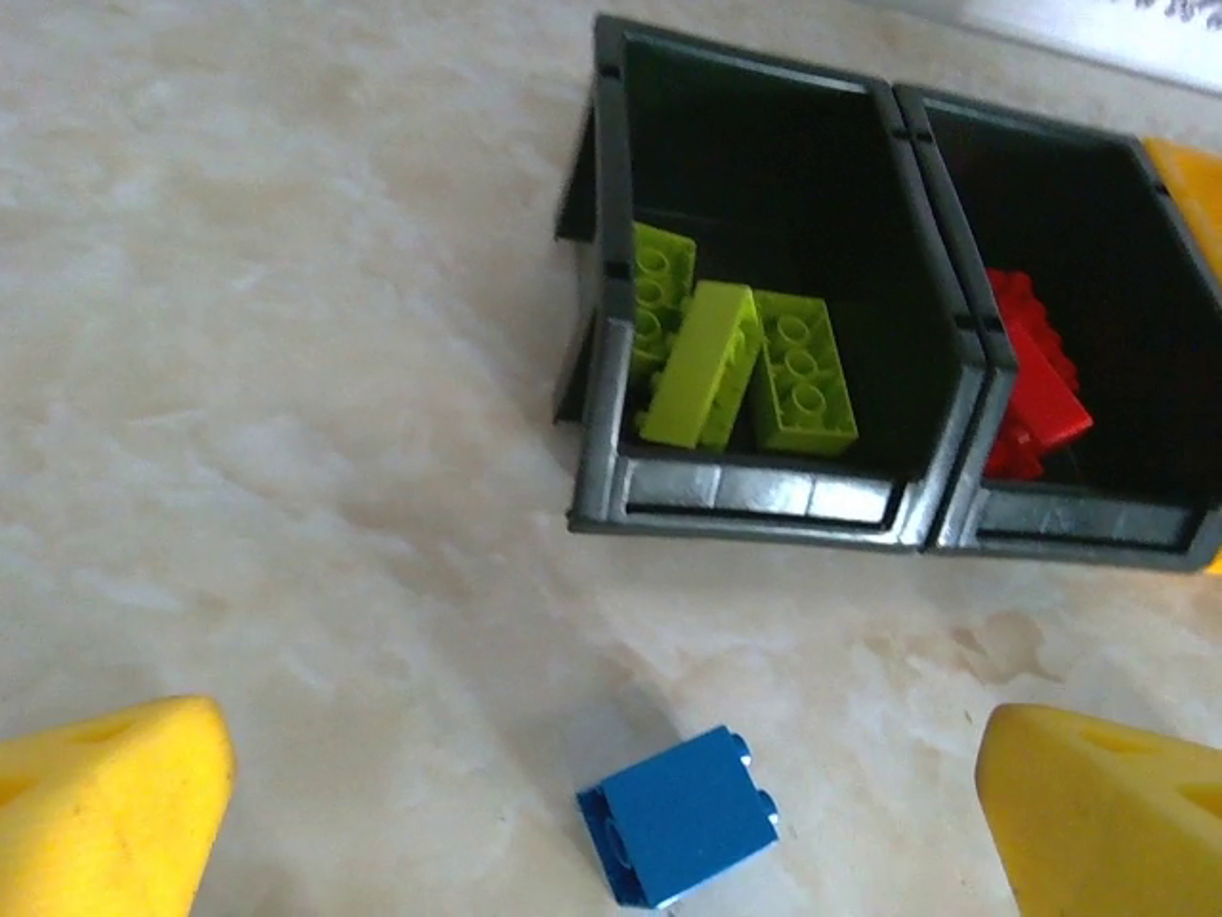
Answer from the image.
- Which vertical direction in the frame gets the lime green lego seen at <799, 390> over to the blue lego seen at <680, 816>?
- Down
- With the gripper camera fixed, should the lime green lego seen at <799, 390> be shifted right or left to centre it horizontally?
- Left
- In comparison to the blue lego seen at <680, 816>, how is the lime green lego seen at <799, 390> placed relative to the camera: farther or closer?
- Farther
